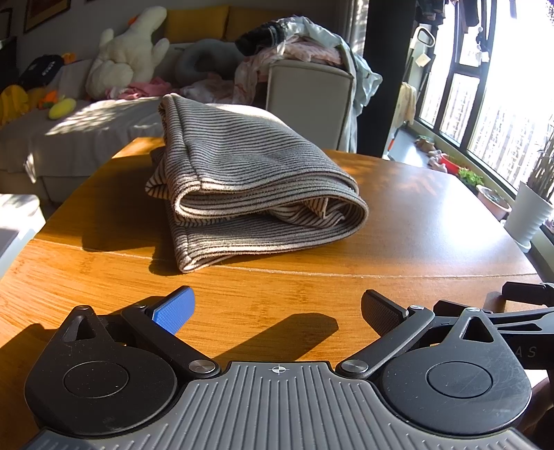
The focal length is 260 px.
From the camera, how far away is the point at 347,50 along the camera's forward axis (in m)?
0.67

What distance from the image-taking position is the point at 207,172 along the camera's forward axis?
158 millimetres

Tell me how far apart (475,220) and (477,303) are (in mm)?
177

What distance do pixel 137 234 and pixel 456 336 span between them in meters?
0.22

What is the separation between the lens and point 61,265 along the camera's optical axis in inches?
5.94

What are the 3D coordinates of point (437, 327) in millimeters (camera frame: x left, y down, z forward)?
(-58, 36, 77)

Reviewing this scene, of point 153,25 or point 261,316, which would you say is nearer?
point 261,316

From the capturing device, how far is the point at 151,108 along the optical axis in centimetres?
80.8

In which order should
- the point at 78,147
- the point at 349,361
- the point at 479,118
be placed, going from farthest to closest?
the point at 479,118, the point at 78,147, the point at 349,361

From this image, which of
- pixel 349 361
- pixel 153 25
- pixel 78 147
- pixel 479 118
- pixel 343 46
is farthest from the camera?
pixel 479 118

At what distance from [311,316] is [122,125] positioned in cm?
88.1

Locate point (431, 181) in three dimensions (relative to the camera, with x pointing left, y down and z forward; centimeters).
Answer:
(-25.1, -7.7, 36.6)

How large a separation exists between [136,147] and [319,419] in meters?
0.41

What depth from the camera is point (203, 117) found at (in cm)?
21.2

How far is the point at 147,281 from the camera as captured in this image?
6.22 inches

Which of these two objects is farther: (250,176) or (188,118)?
(188,118)

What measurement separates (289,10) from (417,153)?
199.0 centimetres

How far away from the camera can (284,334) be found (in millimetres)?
143

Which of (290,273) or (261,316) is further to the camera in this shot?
(290,273)

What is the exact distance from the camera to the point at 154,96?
959mm

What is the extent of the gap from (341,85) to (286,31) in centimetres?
22.3

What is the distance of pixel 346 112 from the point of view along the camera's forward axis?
0.69 metres

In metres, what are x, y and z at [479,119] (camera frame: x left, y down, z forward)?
(-2.112, -1.144, 1.907)
